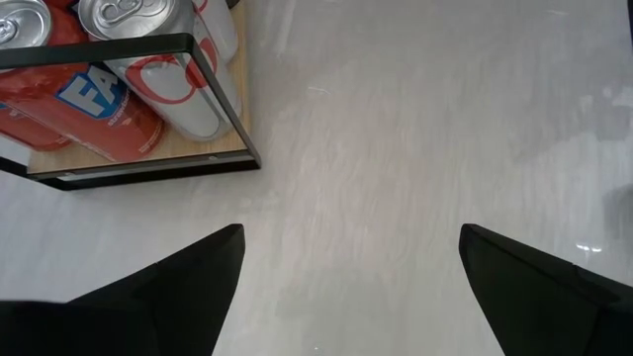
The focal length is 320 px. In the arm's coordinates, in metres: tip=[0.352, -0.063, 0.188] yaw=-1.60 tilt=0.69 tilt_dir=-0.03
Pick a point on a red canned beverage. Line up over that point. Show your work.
Red canned beverage: at (21, 128)
Where the gripper would land: (330, 274)
Error right in the image ≈ -0.232 m
Error up in the image ≈ 0.098 m
Image right, in the arm's axes = (cos(yaw), sin(yaw)) = (cos(-1.60), sin(-1.60)) = (-0.029, -1.000)
Image up, in the arm's axes = (-sin(yaw), cos(yaw)) = (1.000, -0.029)
Move = error right · image right + error up · image up = -0.232 · (-0.029, -1.000) + 0.098 · (1.000, -0.029) = (0.105, 0.229) m
New position = tip + move = (0.352, -0.063) + (0.105, 0.229) = (0.457, 0.166) m
Length of the move = √(0.105² + 0.229²) = 0.252 m
Already lined up (within 0.02 m)? 0.252 ≥ 0.02, so no
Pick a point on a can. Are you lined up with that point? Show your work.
Can: at (71, 95)
Where the gripper would land: (330, 274)
Error right in the image ≈ -0.156 m
Error up in the image ≈ 0.091 m
Image right, in the arm's axes = (cos(yaw), sin(yaw)) = (cos(-1.60), sin(-1.60)) = (-0.029, -1.000)
Image up, in the arm's axes = (-sin(yaw), cos(yaw)) = (1.000, -0.029)
Move = error right · image right + error up · image up = -0.156 · (-0.029, -1.000) + 0.091 · (1.000, -0.029) = (0.096, 0.153) m
New position = tip + move = (0.352, -0.063) + (0.096, 0.153) = (0.448, 0.090) m
Length of the move = √(0.096² + 0.153²) = 0.181 m
Lined up (within 0.02 m)? 0.181 ≥ 0.02, so no
